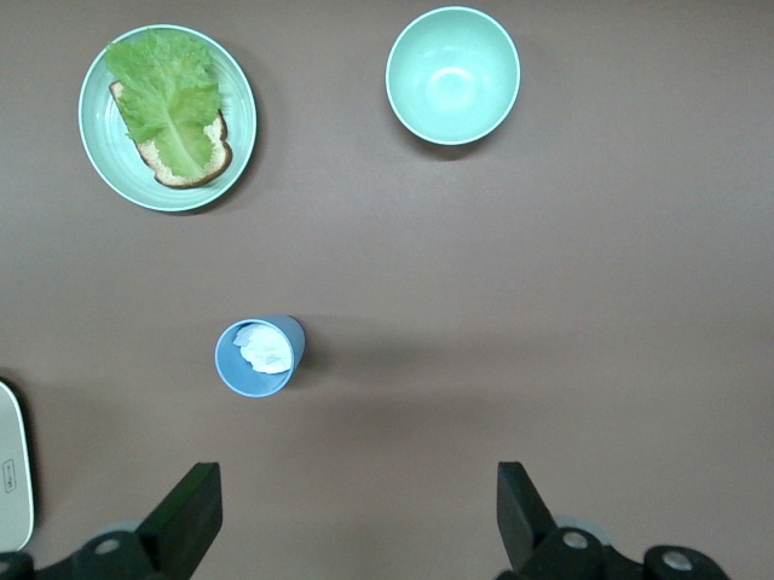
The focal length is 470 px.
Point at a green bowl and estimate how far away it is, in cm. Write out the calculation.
Location: (452, 63)
Edges: (386, 75), (519, 75)
Apparent span = 519 - 386 = 133 px
Real span: about 13.4 cm
Depth = focal length * real span / apparent span = 470 * 13.4 / 133 = 47.4 cm
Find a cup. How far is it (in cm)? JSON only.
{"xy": [246, 381], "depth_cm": 49.3}
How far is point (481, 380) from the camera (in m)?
0.557
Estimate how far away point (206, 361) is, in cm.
56.7
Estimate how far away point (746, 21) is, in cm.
50.0
